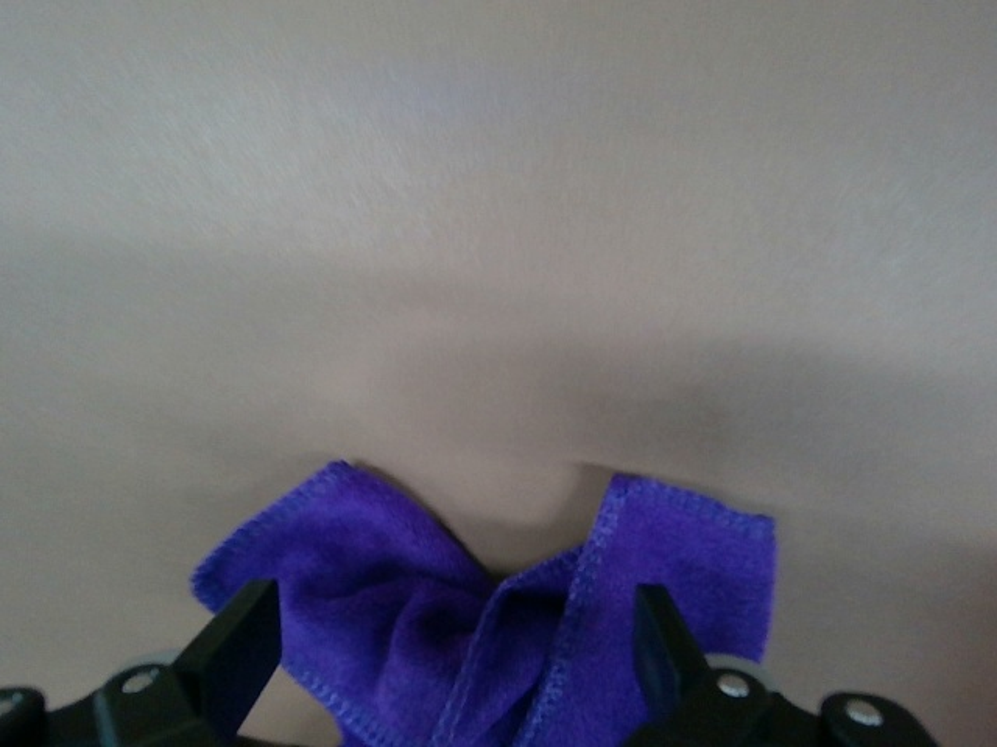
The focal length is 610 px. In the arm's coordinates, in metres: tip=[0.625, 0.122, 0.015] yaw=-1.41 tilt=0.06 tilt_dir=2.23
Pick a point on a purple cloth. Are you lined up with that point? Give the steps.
Purple cloth: pixel (468, 599)
Going straight down, the gripper lands at: (465, 581)
Gap right in the image ≈ 0.000 m
Gap up in the image ≈ -0.004 m
Image right, in the arm's axes = (cos(yaw), sin(yaw)) = (cos(-1.41), sin(-1.41)) = (0.160, -0.987)
Image up, in the arm's axes = (-sin(yaw), cos(yaw)) = (0.987, 0.160)
Move = gap right · image right + gap up · image up = 0.000 · (0.160, -0.987) + (-0.004) · (0.987, 0.160) = (-0.004, -0.001) m
Goal = tip + move = (0.625, 0.122) + (-0.004, -0.001) = (0.621, 0.121) m
Length of the move = √((-0.004)² + (-0.001)²) = 0.004 m
Lined up (within 0.02 m)? 0.004 < 0.02, so yes
